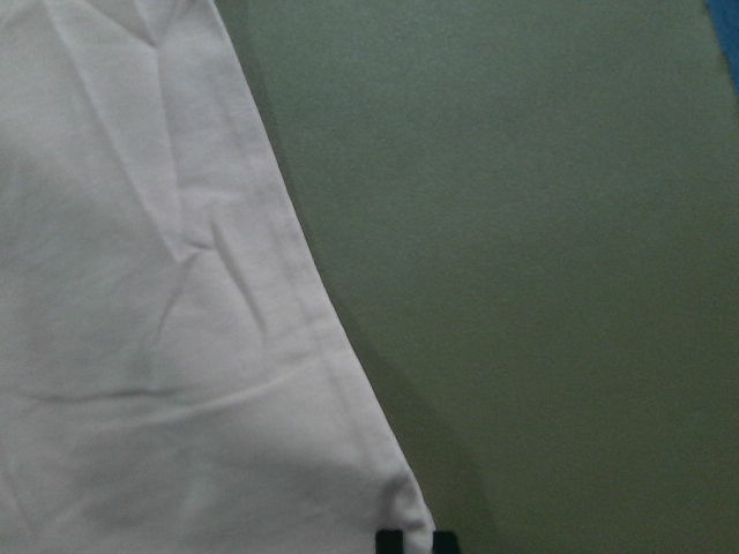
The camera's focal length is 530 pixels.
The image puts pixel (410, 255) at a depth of 15.6 centimeters.
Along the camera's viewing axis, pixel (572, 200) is 15.4 centimeters out.
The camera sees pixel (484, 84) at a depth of 15.7 centimeters.
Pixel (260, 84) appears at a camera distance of 16.1 centimeters.
